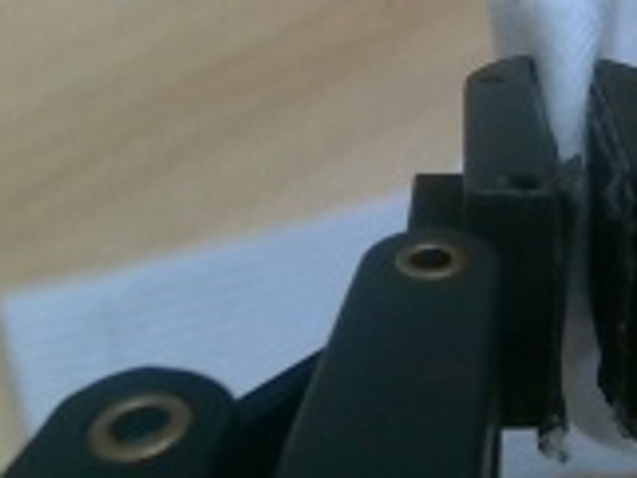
farther from viewpoint point (x=176, y=21) vs point (x=460, y=400):
Point (x=176, y=21).
depth of point (x=282, y=310):
191 millimetres.
camera-nearest of point (x=449, y=381) and point (x=65, y=345):
Point (x=449, y=381).
depth reading for point (x=132, y=207):
201 millimetres.
direct distance point (x=65, y=345)–point (x=176, y=21):
83 millimetres.
point (x=1, y=464) z distance from camera:
180 millimetres.
